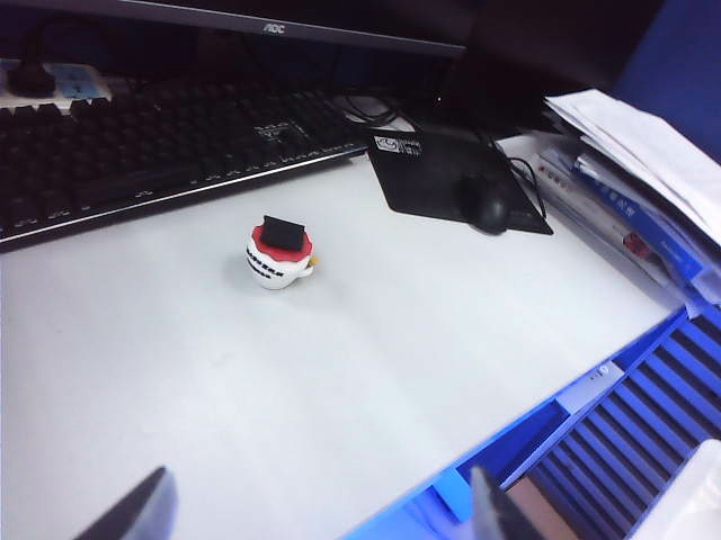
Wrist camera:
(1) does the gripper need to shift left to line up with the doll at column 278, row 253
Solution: yes
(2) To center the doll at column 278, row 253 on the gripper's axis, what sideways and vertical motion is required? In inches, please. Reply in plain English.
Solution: The sideways and vertical offset from the gripper's axis to the doll at column 278, row 253 is 2.7in left and 4.3in down.
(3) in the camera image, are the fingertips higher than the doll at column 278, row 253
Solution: No.
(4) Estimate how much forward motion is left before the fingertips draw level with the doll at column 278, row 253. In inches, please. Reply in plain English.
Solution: Along the gripper's pointing direction, the doll at column 278, row 253 lies ahead of the fingertips by 11.9in.
